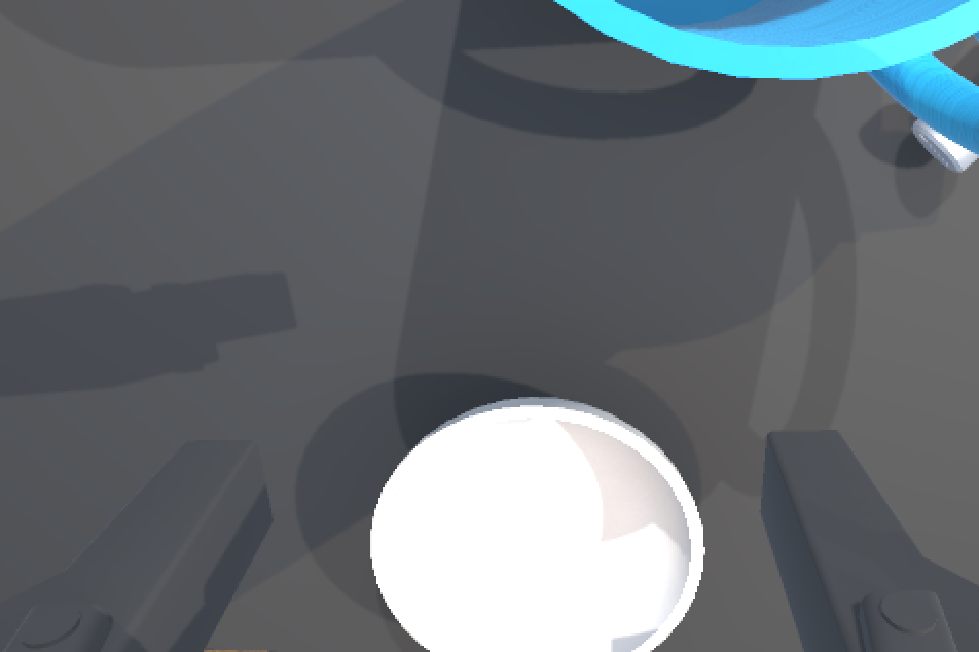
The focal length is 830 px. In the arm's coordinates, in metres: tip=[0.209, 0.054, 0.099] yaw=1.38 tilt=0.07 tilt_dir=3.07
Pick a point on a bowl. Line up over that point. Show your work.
Bowl: at (537, 541)
Going straight down, the gripper lands at: (550, 256)
Offset right in the picture ~ -0.006 m
Offset up in the picture ~ -0.080 m
Picture right, in the arm's axes = (cos(yaw), sin(yaw)) = (cos(1.38), sin(1.38)) = (0.190, 0.982)
Picture up, in the arm's axes = (-sin(yaw), cos(yaw)) = (-0.982, 0.190)
Move = offset right * picture right + offset up * picture up = -0.006 * (0.190, 0.982) + (-0.080) * (-0.982, 0.190) = (0.077, -0.021) m
Target = tip + move = (0.209, 0.054) + (0.077, -0.021) = (0.286, 0.033) m
Length of the move = sqrt(0.077**2 + (-0.021)**2) = 0.080 m
Lined up to begin with (within 0.02 m)? 0.080 >= 0.02, so no
